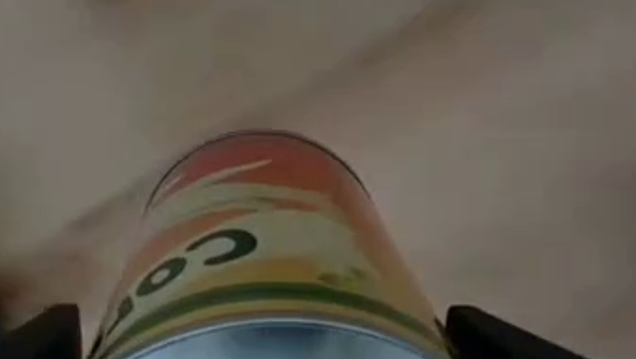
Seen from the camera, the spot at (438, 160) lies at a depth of twenty-eight centimetres.
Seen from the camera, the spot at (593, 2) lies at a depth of twenty-six centimetres.
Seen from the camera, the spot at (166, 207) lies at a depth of eleven centimetres.
